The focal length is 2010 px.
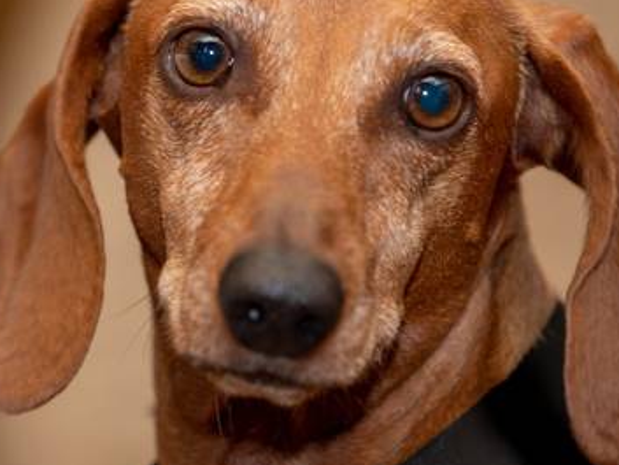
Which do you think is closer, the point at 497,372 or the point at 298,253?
the point at 298,253

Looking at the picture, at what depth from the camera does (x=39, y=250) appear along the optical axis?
2.10 ft

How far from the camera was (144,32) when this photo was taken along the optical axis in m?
0.63

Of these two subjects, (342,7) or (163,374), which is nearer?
(342,7)

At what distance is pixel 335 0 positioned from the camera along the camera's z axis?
0.56 meters

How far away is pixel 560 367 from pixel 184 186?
128 millimetres

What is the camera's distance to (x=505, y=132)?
0.61 m

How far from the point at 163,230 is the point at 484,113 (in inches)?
4.2

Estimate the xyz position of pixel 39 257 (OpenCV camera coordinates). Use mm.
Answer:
(-86, 8, 640)

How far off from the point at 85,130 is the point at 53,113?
21 mm

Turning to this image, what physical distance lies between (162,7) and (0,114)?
597 mm

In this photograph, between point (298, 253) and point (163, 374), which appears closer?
point (298, 253)

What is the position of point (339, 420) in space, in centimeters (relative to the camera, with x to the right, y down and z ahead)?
(1, 6, 63)

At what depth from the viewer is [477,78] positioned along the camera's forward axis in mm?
582

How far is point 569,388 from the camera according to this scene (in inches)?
22.5

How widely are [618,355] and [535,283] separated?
0.09 metres

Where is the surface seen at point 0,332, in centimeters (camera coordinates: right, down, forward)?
(-10, 3, 62)

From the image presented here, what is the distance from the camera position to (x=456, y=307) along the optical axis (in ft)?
2.07

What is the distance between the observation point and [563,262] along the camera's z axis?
37.8 inches

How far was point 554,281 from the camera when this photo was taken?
0.94 meters
